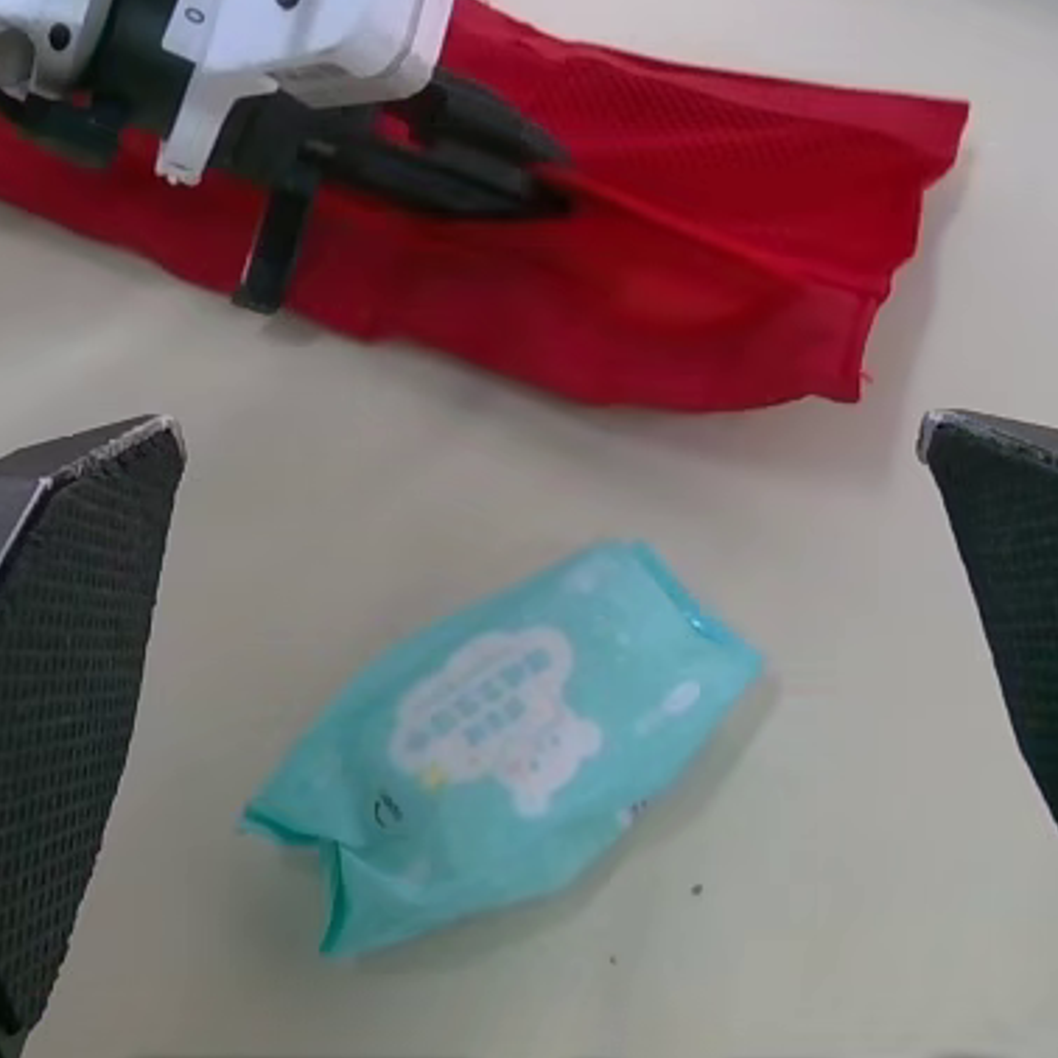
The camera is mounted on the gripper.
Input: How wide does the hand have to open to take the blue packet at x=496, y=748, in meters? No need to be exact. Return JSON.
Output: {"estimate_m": 0.05}
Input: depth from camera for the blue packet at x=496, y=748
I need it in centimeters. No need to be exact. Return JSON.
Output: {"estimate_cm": 20}
